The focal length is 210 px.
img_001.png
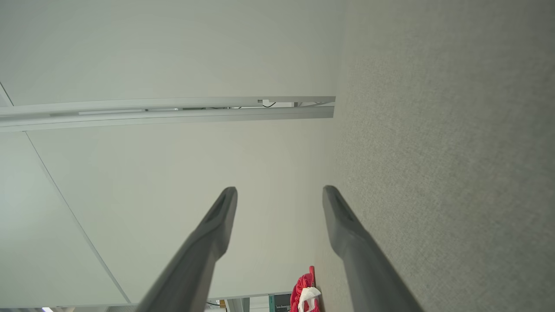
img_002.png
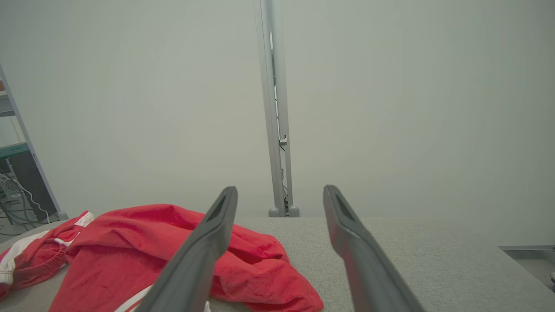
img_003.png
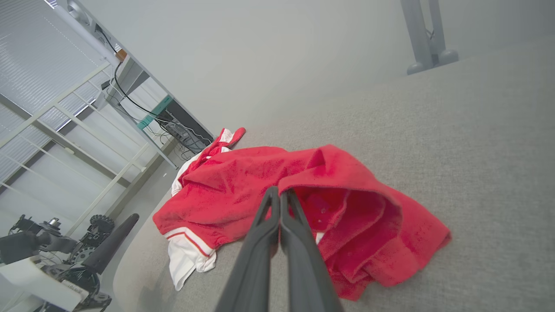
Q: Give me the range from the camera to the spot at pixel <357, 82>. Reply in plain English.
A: I'd estimate 0.64 metres.
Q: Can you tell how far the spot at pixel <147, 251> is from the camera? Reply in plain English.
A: Approximately 0.39 metres.
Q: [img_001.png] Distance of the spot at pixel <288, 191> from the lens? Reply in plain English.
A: I'd estimate 0.81 metres.
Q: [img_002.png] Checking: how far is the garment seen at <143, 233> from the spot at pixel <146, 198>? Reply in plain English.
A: My estimate is 0.65 metres.
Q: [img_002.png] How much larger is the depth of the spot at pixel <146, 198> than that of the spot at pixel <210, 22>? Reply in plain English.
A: Around 0.19 metres deeper.
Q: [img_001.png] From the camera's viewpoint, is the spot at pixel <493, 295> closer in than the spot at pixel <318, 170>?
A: yes
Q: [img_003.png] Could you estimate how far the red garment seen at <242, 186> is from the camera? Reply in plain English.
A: 0.27 metres or so.
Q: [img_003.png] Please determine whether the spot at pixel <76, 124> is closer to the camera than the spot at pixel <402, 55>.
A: no
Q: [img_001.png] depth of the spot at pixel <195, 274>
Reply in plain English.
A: It's about 0.07 metres away.
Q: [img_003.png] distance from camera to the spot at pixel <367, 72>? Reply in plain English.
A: The camera is 0.60 metres from the spot at pixel <367, 72>.
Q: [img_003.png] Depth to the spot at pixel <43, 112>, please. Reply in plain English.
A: Looks like 1.68 metres.
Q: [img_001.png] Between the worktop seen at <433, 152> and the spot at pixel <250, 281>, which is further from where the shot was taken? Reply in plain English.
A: My answer is the spot at pixel <250, 281>.
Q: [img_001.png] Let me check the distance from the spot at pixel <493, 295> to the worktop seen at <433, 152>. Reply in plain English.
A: That's roughly 0.08 metres.
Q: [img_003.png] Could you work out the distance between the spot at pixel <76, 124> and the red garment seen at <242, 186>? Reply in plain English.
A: Around 2.36 metres.
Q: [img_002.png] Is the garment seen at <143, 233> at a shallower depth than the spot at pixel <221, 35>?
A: yes
